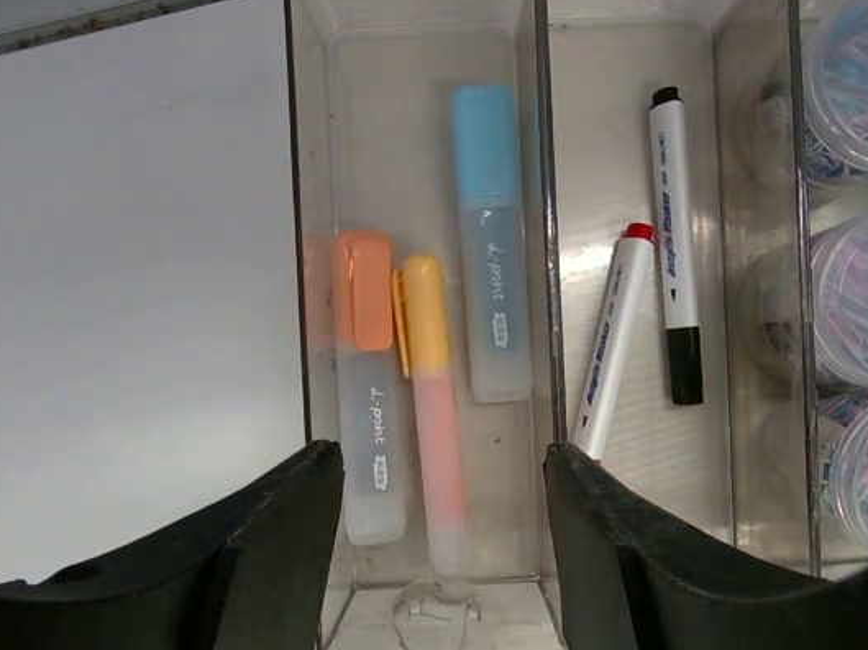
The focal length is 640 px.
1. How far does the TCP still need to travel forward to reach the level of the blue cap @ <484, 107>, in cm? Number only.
14.6
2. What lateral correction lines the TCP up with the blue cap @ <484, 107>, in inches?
0.5 to the right
